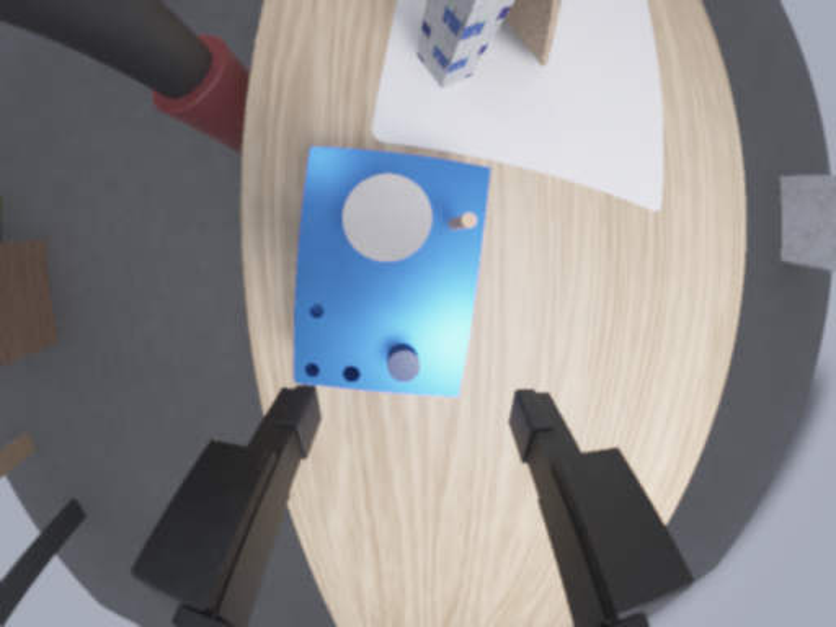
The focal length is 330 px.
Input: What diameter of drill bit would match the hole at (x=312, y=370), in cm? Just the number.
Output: 1.1
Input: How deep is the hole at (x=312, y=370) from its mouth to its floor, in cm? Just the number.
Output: 1.8
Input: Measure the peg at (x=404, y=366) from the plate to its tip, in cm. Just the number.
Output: 1.7
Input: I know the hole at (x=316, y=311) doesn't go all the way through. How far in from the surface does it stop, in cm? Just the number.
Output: 1.2
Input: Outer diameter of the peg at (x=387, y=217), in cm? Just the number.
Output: 4.9
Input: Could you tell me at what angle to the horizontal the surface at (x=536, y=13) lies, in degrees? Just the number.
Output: 64
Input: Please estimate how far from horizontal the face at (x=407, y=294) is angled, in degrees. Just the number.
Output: 0
